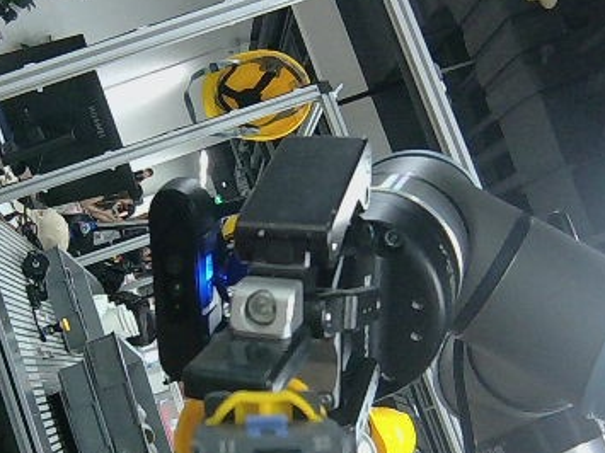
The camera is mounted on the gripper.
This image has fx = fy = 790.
More than 20cm between the camera and the point at column 178, row 281?
(A) Yes
(B) No
A
From this vantage point, how far off is the point at column 304, row 305?
(A) 11.7cm
(B) 21.2cm
B
What's farther from the viewpoint: the point at column 433, row 322 or the point at column 500, row 331?
(A) the point at column 433, row 322
(B) the point at column 500, row 331
B
Identify the one closer to the camera: the point at column 351, row 445 or the point at column 495, row 346.
(A) the point at column 495, row 346
(B) the point at column 351, row 445
B
Quick one: depth of the point at column 408, row 62?
(A) 80.0cm
(B) 51.6cm
(C) 33.3cm
(D) 124.0cm
D
